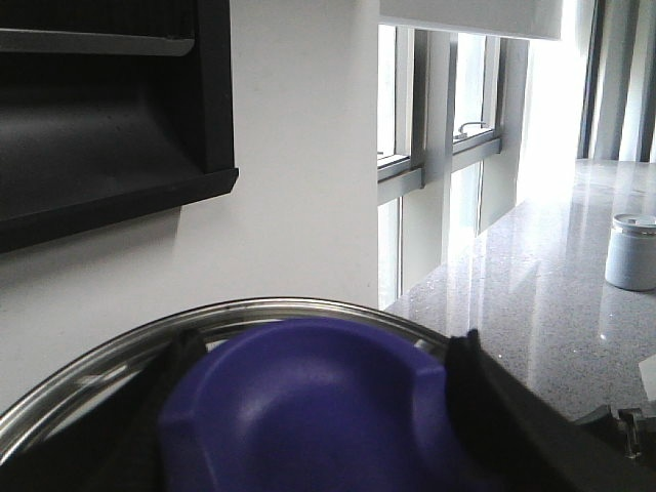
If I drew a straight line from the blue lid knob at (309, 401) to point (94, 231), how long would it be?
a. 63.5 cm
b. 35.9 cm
b
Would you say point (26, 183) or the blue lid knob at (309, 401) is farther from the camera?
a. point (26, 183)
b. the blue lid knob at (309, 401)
a
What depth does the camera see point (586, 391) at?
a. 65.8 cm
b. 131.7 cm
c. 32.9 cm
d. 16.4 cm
a
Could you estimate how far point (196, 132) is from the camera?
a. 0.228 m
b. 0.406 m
b
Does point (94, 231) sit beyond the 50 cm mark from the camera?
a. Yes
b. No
b
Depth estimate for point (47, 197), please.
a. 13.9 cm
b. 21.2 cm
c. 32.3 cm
c
